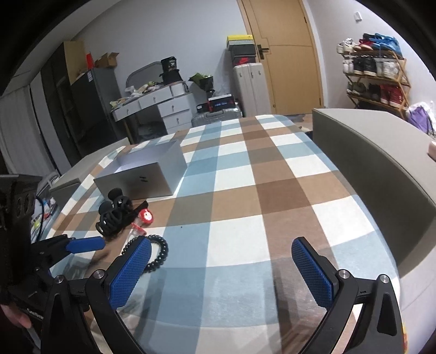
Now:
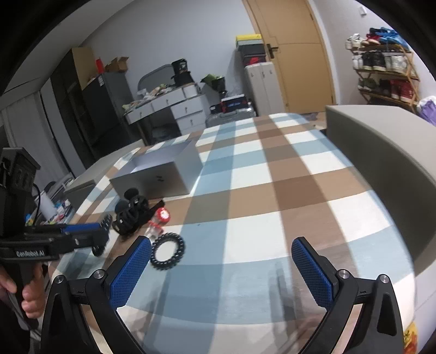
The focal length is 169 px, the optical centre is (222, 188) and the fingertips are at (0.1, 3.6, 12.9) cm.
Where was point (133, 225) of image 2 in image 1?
[117, 227]
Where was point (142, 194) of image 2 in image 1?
[126, 194]
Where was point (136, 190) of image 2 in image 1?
[120, 190]
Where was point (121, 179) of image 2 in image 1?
[105, 178]
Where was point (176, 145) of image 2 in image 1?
[160, 145]
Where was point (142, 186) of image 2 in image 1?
[126, 187]
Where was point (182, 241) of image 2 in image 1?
[165, 243]
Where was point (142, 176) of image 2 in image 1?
[126, 176]
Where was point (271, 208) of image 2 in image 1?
[255, 212]
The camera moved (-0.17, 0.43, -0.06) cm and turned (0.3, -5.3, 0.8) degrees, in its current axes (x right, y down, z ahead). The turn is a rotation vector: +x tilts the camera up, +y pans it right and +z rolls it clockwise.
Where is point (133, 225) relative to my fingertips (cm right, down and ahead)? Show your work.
In image 1: (117, 227)
Lens distortion: too large to triangulate
Estimated depth ≈ 23.3 cm
Right of the camera ≈ -13.9 cm
Down from the camera ≈ 5.8 cm
Offset = (right, down, depth) - fingertips = (-13.9, 5.8, 23.3) - (0.1, 3.6, 12.9) = (-14.0, 2.2, 10.4) cm
If I closed now, would that point be between the fingertips? no
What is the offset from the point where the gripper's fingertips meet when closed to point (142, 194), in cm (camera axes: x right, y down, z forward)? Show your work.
In image 1: (126, 194)
Lens distortion: too large to triangulate
Estimated depth ≈ 30.6 cm
Right of the camera ≈ -15.7 cm
Down from the camera ≈ 1.1 cm
Offset = (right, down, depth) - fingertips = (-15.7, 1.1, 30.6) - (0.1, 3.6, 12.9) = (-15.8, -2.5, 17.7) cm
If I closed now, would that point be between the fingertips? no
